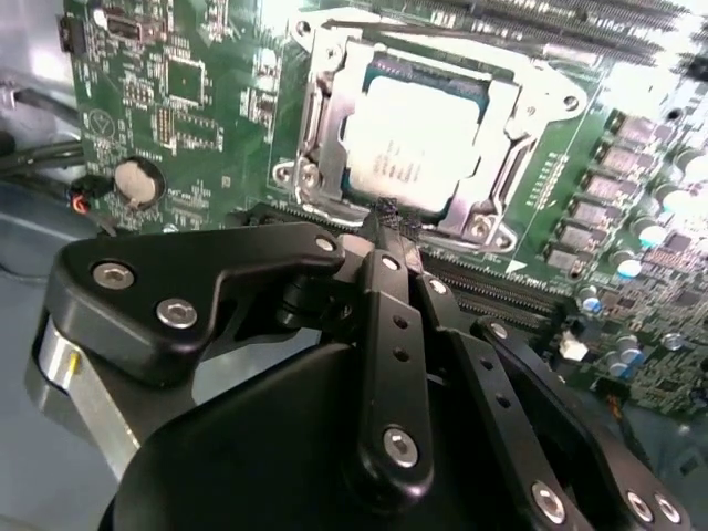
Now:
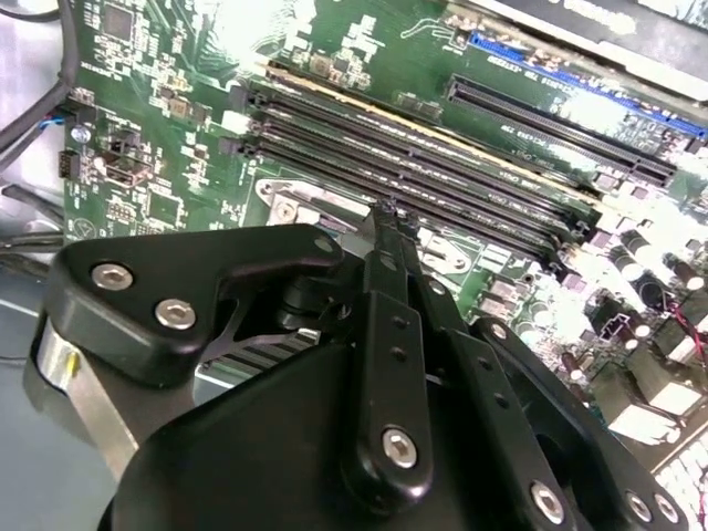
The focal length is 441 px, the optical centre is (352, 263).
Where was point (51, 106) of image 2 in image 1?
out of view
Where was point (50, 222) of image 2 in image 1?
[71, 131]
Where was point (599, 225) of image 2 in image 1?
out of view
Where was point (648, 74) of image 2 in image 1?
out of view
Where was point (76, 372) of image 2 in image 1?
on the gripper
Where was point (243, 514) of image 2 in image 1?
on the gripper
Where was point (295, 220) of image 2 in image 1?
[344, 64]
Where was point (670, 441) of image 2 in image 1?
out of view
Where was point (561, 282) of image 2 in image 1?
out of view
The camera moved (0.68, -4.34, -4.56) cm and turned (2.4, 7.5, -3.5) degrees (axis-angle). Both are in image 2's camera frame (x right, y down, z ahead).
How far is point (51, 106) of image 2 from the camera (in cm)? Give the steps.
In image 1: out of view, so can't triangulate
Depth by eye ≈ 17.2 cm
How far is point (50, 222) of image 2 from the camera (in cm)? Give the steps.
In image 1: (71, 131)
Lens distortion: small
Without the rotation = (71, 131) rotated by (-2.4, -7.5, 3.5) degrees = (-4, 119)
Parallax in y = 119 - 222 = -103 px
Pixels from centre = 119 - 263 = -144 px
Depth = (focal length * move down - pixels from centre * move ahead) / parallax = (441 * (-4.34) - (-144) * (-4.56)) / (-103) = (-1913.94 - 656.64) / (-103) = -2570.58 / (-103) = 25.0 cm
